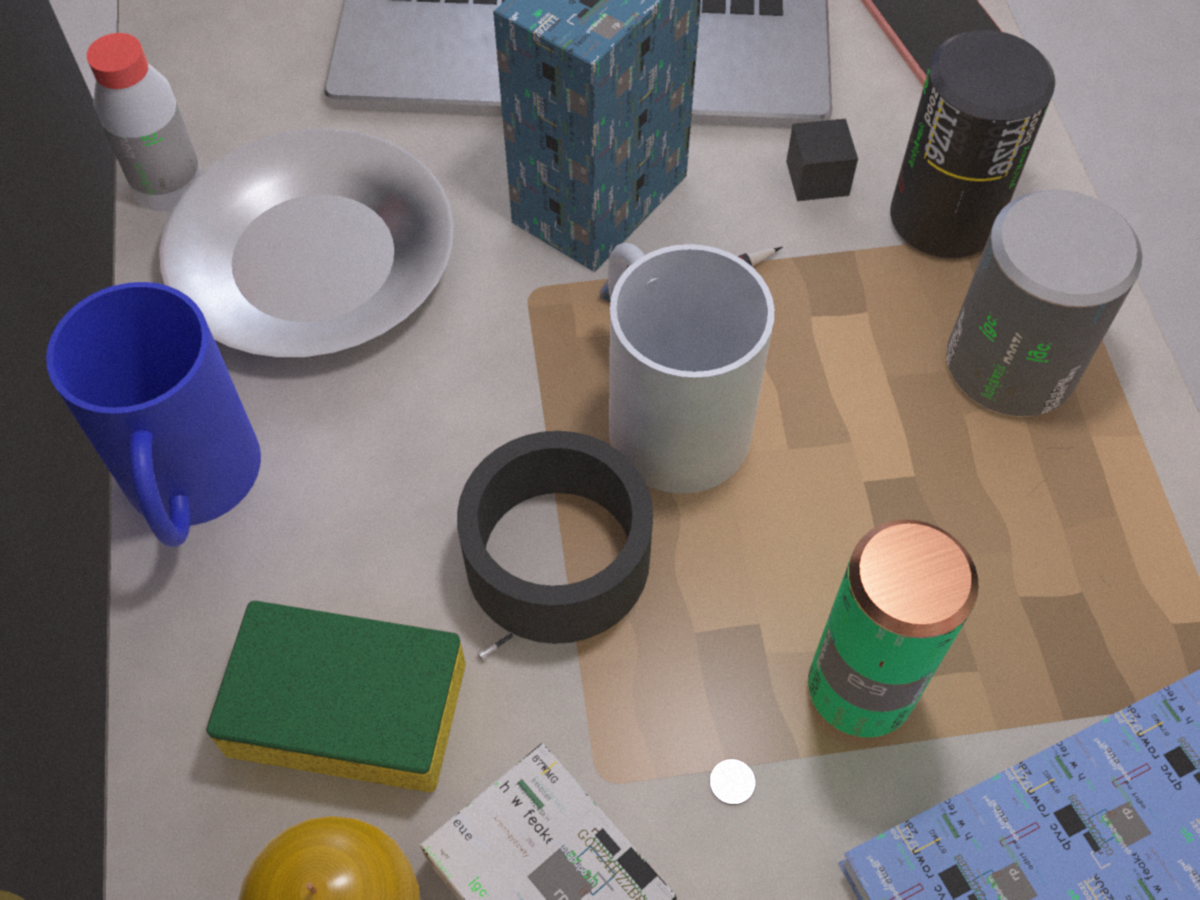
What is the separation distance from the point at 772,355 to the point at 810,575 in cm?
13.8

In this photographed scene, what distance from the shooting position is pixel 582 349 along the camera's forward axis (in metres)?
0.763

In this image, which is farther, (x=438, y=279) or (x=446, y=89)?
(x=446, y=89)

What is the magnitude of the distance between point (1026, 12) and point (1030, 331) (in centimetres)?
163.4

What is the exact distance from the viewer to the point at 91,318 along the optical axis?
649 millimetres

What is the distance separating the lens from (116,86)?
2.414ft

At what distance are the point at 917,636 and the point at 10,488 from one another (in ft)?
2.115

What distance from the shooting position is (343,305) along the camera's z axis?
774 millimetres

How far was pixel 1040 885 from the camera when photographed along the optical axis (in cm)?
59.4

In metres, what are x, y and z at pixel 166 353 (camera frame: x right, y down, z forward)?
(-0.225, -0.050, 0.694)

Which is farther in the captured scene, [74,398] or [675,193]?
[675,193]

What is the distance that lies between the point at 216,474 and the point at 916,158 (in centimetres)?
41.7

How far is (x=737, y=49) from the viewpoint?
0.868m

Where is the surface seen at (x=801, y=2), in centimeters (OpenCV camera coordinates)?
(13.4, -29.8, 89.1)

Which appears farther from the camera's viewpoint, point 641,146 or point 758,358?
point 641,146

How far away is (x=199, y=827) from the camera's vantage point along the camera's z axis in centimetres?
62.6

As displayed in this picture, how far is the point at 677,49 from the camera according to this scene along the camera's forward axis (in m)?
0.719
